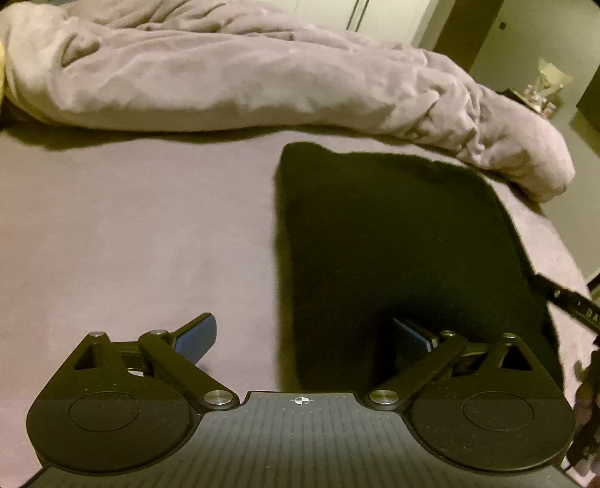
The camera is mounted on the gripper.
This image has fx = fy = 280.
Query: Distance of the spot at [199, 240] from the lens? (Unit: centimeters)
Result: around 24 centimeters
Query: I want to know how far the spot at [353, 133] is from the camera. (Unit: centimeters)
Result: around 43 centimeters
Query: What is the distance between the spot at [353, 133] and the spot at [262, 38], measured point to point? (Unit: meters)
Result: around 0.22 meters
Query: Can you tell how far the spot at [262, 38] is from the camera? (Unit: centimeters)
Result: around 35 centimeters
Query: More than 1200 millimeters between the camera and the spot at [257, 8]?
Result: no
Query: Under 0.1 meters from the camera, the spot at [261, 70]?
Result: no
